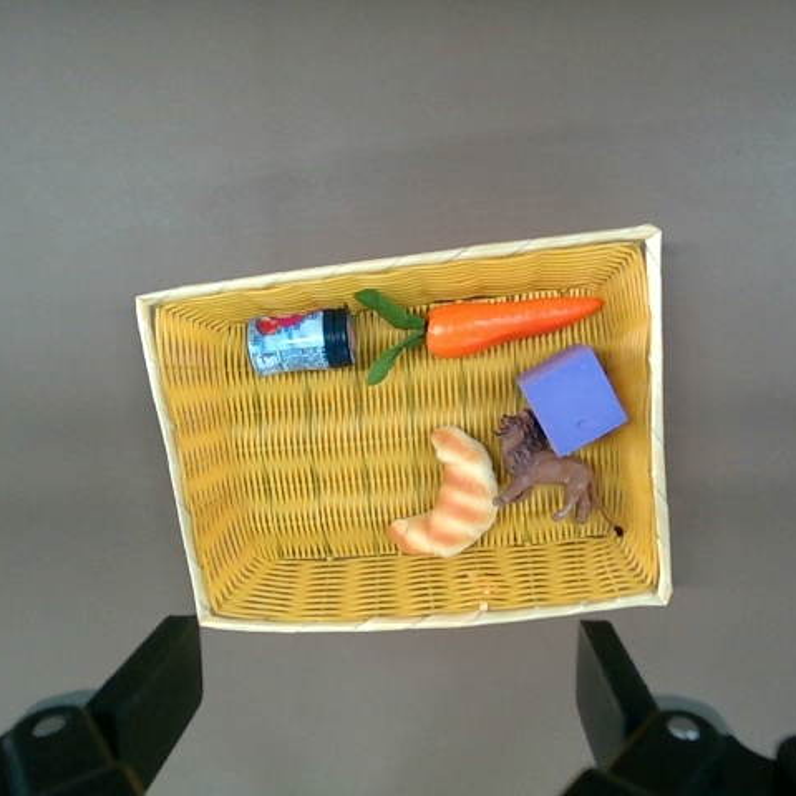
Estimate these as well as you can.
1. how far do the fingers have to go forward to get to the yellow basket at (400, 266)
0.320 meters
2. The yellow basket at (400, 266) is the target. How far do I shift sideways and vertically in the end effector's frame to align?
left 0.014 meters, up 0.121 meters
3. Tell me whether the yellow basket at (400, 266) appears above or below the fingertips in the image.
above
